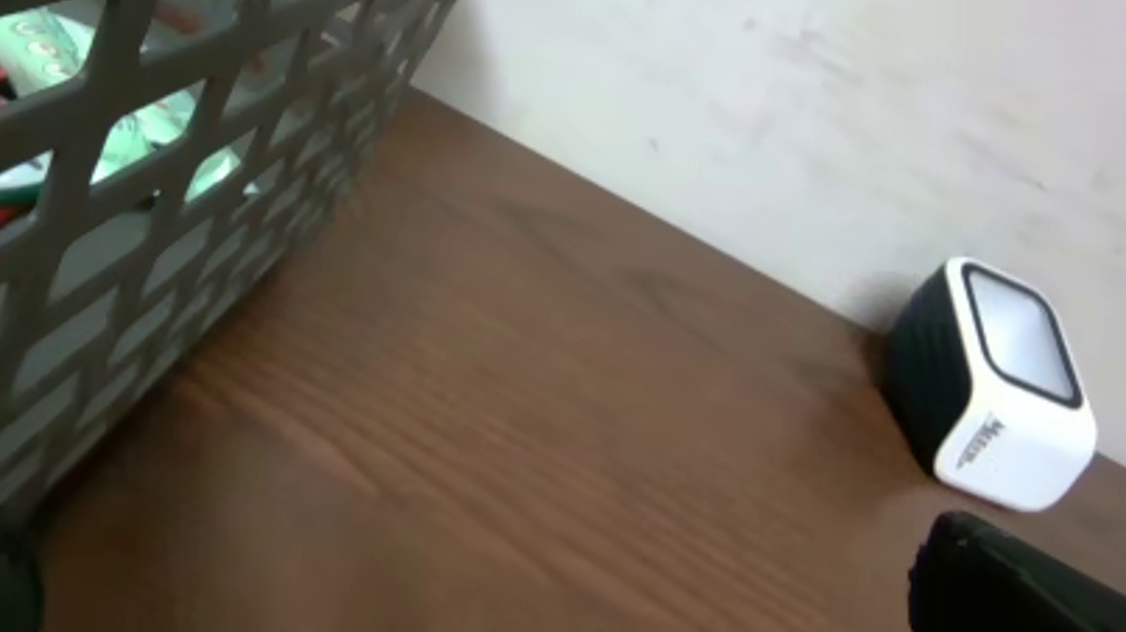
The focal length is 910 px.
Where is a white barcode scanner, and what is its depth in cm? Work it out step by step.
Position in the image: (982, 390)
Edges: (935, 276), (1038, 508)
Span in pixels = √((1038 - 935)² + (508 - 276)²) = 254 px
True span ≈ 13.8 cm
Depth = focal length × true span / span in pixels = 910 × 13.8 / 254 = 49.4 cm
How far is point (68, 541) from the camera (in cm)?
25.8
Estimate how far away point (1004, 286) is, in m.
0.539
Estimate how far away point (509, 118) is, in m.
0.619
